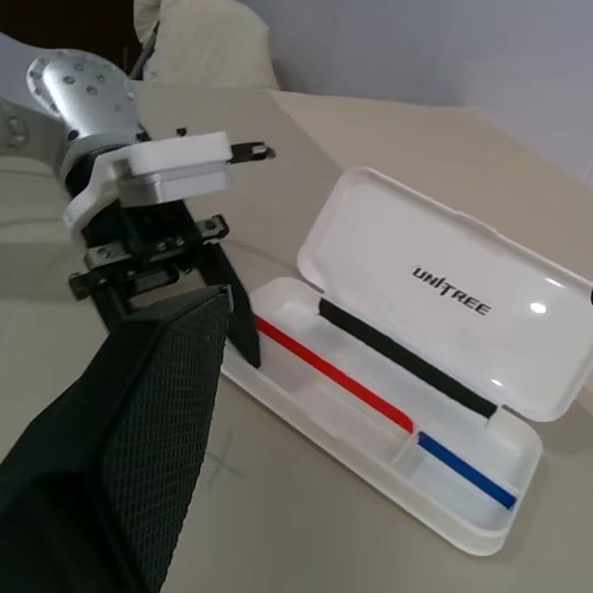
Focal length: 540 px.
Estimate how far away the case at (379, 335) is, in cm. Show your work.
Physical size ≈ 18.6 cm
Opposite edges: (277, 279), (534, 421)
Size in pixels = √((534 − 277)² + (421 − 279)²) = 294 px
Depth = focal length × physical size / size in pixels = 540 × 18.6 / 294 = 34.2 cm
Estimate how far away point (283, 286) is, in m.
0.37
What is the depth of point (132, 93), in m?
0.30
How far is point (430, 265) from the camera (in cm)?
32.0
